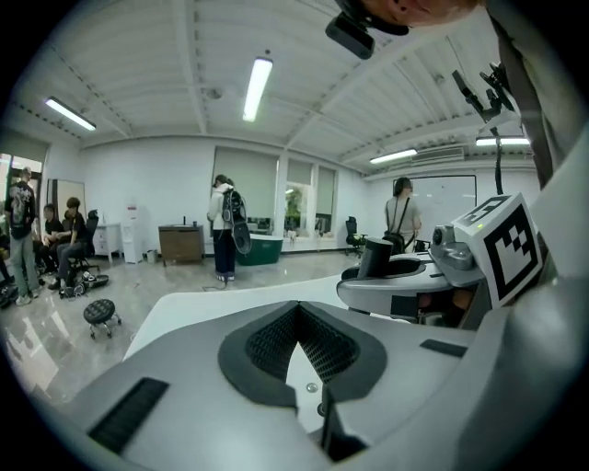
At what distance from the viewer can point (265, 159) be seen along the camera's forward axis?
3.222 metres

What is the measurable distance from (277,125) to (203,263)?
10.475 feet

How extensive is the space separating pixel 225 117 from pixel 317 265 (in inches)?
144.02

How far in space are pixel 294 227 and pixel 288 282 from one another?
1889 millimetres

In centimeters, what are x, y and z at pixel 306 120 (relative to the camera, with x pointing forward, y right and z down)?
(215.5, 18.7, -208.4)

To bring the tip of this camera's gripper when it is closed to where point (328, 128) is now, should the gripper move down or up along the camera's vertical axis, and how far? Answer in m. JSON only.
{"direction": "up", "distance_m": 2.247}

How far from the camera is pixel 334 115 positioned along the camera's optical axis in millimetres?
2030

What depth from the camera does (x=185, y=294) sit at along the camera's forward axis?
62.3 cm

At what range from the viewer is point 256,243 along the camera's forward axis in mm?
2610

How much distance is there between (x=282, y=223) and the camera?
3.561 meters

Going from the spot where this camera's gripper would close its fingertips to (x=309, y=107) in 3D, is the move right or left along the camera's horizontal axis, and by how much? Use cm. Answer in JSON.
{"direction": "right", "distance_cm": 22.4}

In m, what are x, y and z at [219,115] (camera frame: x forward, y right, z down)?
(1.976, -1.453, -2.258)

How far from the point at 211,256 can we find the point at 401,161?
18.126 ft

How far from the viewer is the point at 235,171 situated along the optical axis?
2.982m

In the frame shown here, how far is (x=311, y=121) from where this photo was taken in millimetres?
2054

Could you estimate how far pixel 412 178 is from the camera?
1.588 meters

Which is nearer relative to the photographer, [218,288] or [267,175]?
[218,288]

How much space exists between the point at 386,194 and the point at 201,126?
5.222m

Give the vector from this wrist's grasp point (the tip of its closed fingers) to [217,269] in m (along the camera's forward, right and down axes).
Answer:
(1.762, -1.164, 0.471)

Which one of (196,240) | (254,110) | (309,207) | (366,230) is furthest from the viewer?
(366,230)

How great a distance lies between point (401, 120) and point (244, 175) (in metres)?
3.480

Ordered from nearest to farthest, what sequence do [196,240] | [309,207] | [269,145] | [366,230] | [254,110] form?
[254,110]
[196,240]
[269,145]
[309,207]
[366,230]

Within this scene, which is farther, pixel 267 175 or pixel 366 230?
pixel 366 230

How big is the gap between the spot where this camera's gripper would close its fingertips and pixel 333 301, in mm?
753

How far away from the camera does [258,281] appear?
2099 mm

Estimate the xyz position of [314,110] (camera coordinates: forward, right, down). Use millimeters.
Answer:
(1721, 283, -1892)
